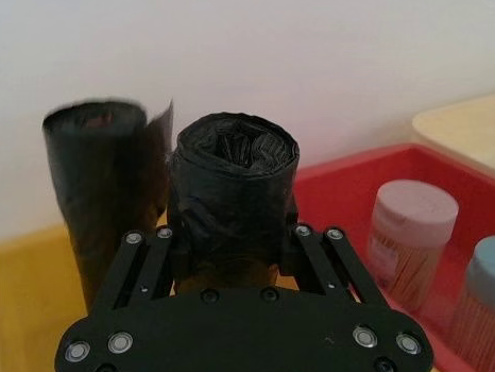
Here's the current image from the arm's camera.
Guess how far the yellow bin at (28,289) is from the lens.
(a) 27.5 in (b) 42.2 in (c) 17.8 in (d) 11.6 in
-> d
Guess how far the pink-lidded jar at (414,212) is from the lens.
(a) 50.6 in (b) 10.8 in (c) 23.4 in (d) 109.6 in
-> b
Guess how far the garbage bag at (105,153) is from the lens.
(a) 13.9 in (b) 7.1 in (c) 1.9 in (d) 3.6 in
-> b
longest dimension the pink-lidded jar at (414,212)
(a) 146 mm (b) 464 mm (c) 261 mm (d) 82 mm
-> d
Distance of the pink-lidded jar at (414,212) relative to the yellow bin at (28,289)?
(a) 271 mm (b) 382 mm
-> a
